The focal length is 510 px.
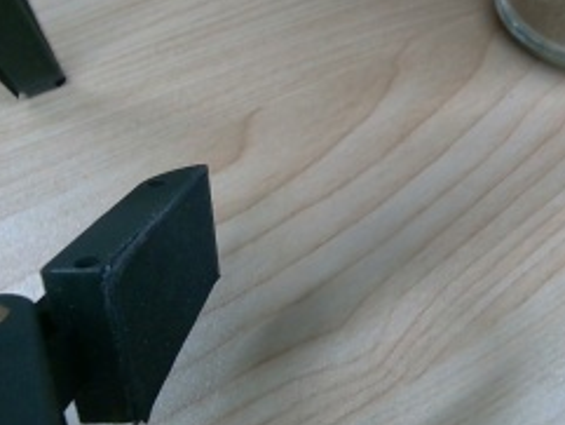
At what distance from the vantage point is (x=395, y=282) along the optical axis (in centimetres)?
15.4

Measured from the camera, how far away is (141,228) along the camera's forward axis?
7.3 centimetres

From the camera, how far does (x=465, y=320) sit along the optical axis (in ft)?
0.48

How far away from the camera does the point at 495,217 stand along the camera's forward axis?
162 mm

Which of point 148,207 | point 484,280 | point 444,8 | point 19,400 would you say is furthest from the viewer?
point 444,8

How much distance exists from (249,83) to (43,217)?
0.08 meters

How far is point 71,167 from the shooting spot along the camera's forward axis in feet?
0.61

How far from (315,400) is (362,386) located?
13mm

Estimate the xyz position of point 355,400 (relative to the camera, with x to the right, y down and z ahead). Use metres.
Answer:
(0.020, 0.052, 0.141)

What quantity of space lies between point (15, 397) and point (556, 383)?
13.7cm

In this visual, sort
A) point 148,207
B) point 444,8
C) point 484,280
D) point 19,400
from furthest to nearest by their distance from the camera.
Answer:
point 444,8, point 484,280, point 148,207, point 19,400

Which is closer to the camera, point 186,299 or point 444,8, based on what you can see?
point 186,299

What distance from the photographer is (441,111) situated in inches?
7.22

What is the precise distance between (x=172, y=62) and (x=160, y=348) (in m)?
0.15

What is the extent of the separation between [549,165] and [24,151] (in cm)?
18.4

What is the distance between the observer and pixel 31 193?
183mm

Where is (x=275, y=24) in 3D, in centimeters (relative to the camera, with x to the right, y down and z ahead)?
(-0.2, -7.8, 21.1)

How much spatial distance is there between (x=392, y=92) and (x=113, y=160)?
10.3cm

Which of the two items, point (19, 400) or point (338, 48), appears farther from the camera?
point (338, 48)

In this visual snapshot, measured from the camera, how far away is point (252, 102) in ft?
0.63

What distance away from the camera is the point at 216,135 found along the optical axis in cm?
18.6

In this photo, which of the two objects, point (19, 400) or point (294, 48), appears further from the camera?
point (294, 48)

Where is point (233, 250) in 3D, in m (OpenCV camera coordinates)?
(-0.015, 0.012, 0.166)
